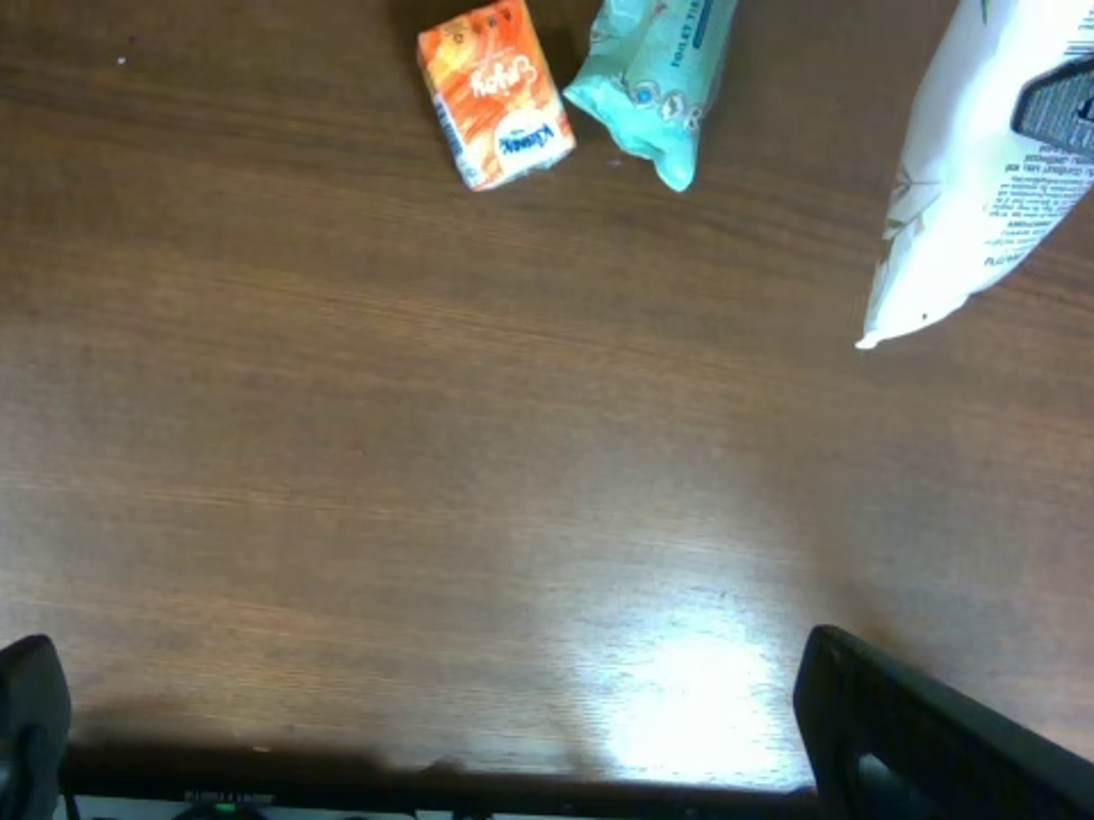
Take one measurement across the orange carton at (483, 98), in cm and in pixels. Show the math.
Actual size ≈ 5.5 cm
Opposite edges: (437, 115), (549, 75)
Size in pixels = √((549 - 437)² + (115 - 75)²) = 119 px
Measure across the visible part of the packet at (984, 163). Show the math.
Actual size ≈ 6.2 cm
Opposite edges: (907, 132), (1076, 200)
Size in pixels = √((1076 - 907)² + (200 - 132)²) = 182 px
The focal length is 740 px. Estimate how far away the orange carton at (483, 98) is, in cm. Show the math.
Depth = focal length × actual size / size in pixels = 740 × 5.5 / 119 = 34.2 cm
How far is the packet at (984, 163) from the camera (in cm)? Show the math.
Depth = focal length × actual size / size in pixels = 740 × 6.2 / 182 = 25.2 cm
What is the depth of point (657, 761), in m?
0.432
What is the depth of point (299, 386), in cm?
37.4
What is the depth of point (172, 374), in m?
0.364
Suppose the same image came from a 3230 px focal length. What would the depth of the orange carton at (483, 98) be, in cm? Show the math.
Depth = focal length × actual size / size in pixels = 3230 × 5.5 / 119 = 149.3 cm
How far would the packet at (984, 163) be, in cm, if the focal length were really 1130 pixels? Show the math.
Depth = focal length × actual size / size in pixels = 1130 × 6.2 / 182 = 38.5 cm
